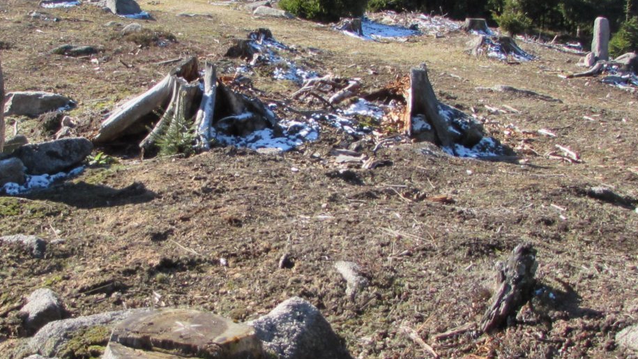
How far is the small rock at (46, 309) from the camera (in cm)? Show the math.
Opposite edges: (19, 318), (59, 298)
True span ~ 23.0 cm
Apparent span = sqrt((59 - 19)**2 + (318 - 298)**2) = 45 px
Focal length ~ 830 px
Distance from the camera = focal length * true span / apparent span = 830 * 23.0 / 45 = 424.2 cm
